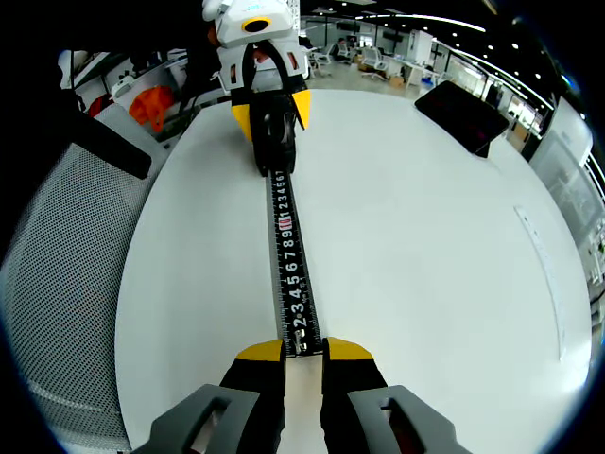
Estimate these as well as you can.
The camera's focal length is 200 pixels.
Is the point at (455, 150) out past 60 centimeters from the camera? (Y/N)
N.

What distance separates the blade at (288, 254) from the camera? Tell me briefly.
I'd say 15.5 centimeters.

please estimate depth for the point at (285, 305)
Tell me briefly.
Looks like 13.0 centimeters.

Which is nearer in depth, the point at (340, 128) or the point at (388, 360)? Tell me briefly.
Looks like the point at (388, 360).

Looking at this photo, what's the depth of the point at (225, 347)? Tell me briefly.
The point at (225, 347) sits about 12.3 centimeters away.

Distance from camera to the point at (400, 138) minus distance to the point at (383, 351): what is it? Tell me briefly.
by 14.2 centimeters

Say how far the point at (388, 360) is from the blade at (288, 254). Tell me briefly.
I'd say 11.2 centimeters.

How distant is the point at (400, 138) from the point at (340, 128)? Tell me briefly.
Around 9.7 centimeters, point to point.

